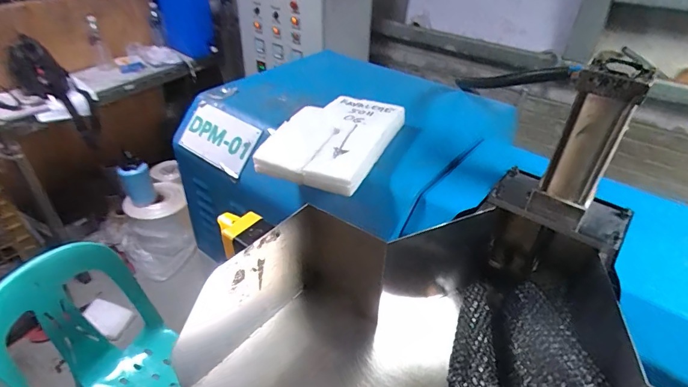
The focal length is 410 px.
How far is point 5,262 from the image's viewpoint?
181.8 cm

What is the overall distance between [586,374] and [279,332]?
0.529 m

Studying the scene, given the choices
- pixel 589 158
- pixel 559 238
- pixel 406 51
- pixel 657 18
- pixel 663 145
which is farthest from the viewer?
pixel 406 51

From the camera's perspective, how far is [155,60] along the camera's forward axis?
235.9 centimetres

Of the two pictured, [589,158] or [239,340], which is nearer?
[589,158]

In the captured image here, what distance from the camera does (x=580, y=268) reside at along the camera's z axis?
80.8 cm

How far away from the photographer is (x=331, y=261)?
2.727 feet

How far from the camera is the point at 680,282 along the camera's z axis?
0.624 m

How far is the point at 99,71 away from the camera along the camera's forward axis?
2.216 meters

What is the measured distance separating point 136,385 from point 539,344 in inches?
45.42

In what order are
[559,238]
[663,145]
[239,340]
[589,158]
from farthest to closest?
[663,145]
[559,238]
[239,340]
[589,158]

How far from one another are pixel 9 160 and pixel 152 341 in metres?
1.059

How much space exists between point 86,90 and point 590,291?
2.342m

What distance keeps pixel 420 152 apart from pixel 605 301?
0.429 m

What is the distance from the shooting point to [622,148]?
1.902 m

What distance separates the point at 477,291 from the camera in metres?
0.788

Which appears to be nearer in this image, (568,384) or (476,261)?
(568,384)

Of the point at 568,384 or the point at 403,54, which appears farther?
the point at 403,54

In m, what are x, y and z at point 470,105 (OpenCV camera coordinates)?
(0.333, -0.232, 1.087)

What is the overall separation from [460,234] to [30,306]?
1.154 metres

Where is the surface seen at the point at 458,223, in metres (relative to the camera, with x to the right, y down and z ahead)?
(0.208, 0.054, 0.750)

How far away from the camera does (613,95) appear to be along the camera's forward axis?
23.79 inches

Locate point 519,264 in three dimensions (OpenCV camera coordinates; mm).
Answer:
(387, 155, 908)
